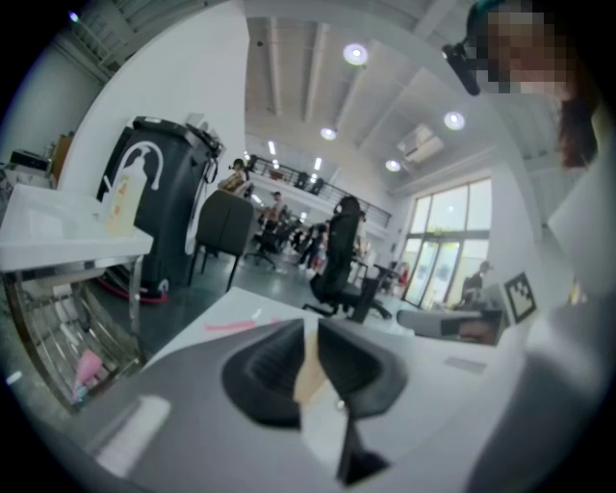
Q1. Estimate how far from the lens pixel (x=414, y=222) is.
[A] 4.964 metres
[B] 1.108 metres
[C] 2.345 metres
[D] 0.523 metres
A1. A

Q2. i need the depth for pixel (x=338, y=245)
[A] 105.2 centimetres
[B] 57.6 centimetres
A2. A

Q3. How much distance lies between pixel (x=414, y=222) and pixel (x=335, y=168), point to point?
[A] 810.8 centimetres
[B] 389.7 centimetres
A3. B

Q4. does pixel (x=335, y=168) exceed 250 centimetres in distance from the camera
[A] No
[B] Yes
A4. B

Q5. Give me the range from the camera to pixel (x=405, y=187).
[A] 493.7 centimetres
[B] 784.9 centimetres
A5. A

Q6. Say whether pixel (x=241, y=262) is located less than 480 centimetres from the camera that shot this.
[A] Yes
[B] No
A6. A

